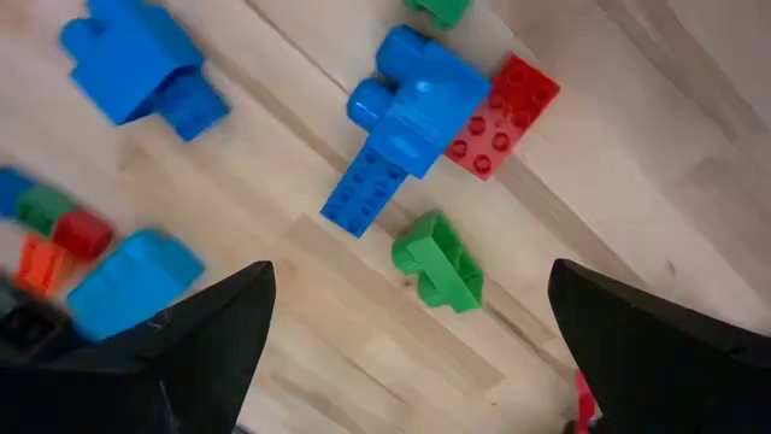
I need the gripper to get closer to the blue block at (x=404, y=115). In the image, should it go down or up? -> Up.
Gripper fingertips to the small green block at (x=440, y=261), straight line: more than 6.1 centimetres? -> Yes.
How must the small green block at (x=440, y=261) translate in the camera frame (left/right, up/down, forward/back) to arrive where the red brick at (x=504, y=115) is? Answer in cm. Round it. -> 3 centimetres to the right, 8 centimetres up and 4 centimetres back.
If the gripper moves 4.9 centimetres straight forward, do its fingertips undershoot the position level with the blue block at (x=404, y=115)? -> Yes.
